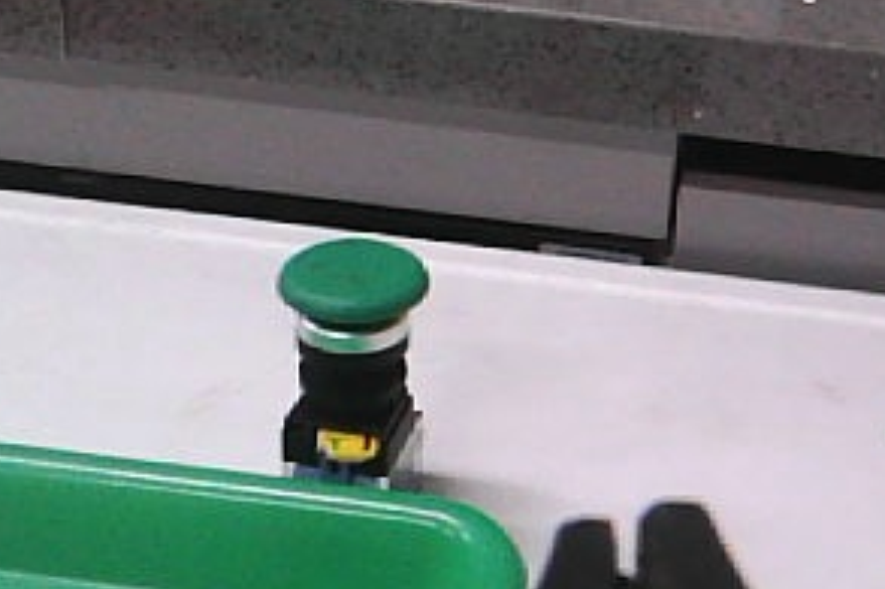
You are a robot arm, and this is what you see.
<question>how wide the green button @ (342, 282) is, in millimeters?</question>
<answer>approximately 37 millimeters</answer>
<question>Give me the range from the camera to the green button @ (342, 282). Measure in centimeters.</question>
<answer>approximately 37.7 centimeters</answer>
